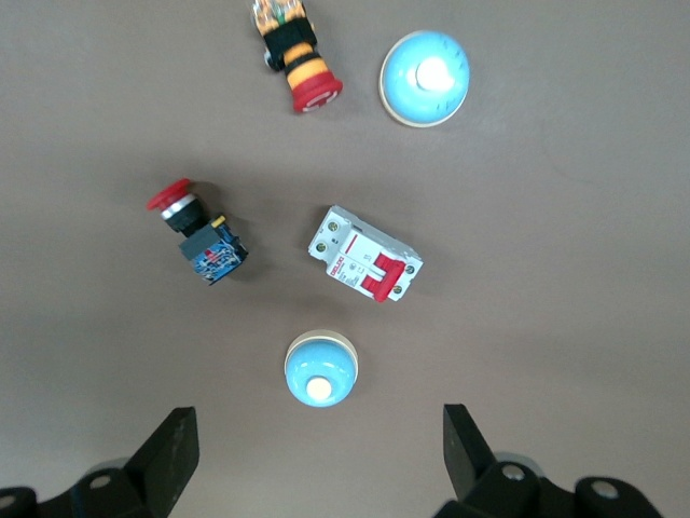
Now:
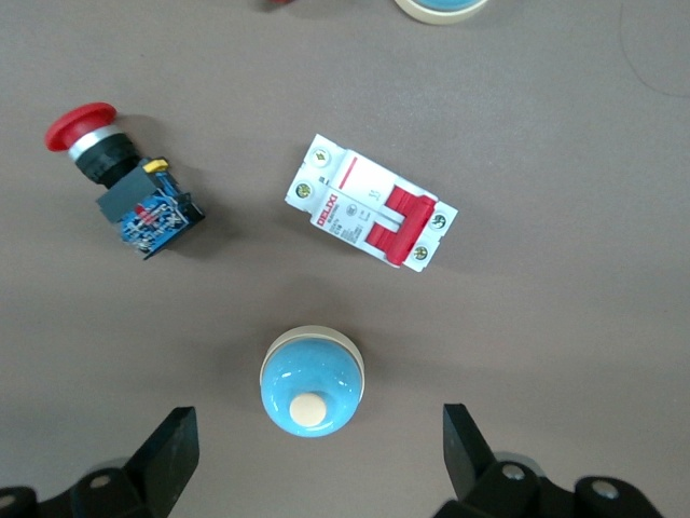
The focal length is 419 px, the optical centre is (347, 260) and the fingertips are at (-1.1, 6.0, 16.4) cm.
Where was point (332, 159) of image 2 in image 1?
[341, 227]
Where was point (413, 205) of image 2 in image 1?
[391, 265]
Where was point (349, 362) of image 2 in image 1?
[347, 356]
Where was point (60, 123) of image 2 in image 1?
[159, 197]
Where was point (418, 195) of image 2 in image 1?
[394, 259]
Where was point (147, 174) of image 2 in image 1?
[214, 228]
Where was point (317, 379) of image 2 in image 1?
[325, 368]
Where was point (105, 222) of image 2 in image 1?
[184, 260]
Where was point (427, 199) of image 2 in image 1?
[399, 262]
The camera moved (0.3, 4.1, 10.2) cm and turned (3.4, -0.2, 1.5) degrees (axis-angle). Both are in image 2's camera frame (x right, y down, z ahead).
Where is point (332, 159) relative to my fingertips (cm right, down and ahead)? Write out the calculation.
In image 1: (341, 227)
Lens distortion: small
With the camera's turn undone = (341, 227) rotated by (-3.4, 0.2, -1.5) degrees = (342, 252)
Parallax in y = 252 − 159 = 93 px
Pixels from centre = 252 − 260 = -8 px
Depth = (focal length × move down − pixels from centre × move ahead) / parallax = (419 × 4.1 − (-8) × 10.2) / 93 = (1717.9 − (-81.6)) / 93 = 1799.5 / 93 = 19.3 cm
Right of the camera = (x − centre x) × depth / focal length = (332 − 347) × 19.3 / 419 = -0.7 cm
Down from the camera = (y − centre y) × depth / focal length = (159 − 260) × 19.3 / 419 = -4.7 cm
From the fingertips = (right, down, depth) − fingertips = (-0.7, -4.7, 19.3) − (-1.1, 6.0, 16.4) = (0.4, -10.7, 2.9) cm
Between the fingers? no
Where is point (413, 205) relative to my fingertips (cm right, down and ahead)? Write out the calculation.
In image 1: (391, 265)
Lens distortion: small
With the camera's turn undone = (391, 265) rotated by (-3.4, 0.2, -1.5) degrees = (393, 289)
Parallax in y = 289 − 205 = 84 px
Pixels from centre = 289 − 260 = 29 px
Depth = (focal length × move down − pixels from centre × move ahead) / parallax = (419 × 4.1 − 29 × 10.2) / 84 = (1717.9 − 295.8) / 84 = 1422.1 / 84 = 16.9 cm
Right of the camera = (x − centre x) × depth / focal length = (413 − 347) × 16.9 / 419 = 2.7 cm
Down from the camera = (y − centre y) × depth / focal length = (205 − 260) × 16.9 / 419 = -2.2 cm
From the fingertips = (right, down, depth) − fingertips = (2.7, -2.2, 16.9) − (-1.1, 6.0, 16.4) = (3.8, -8.2, 0.5) cm
Between the fingers? no
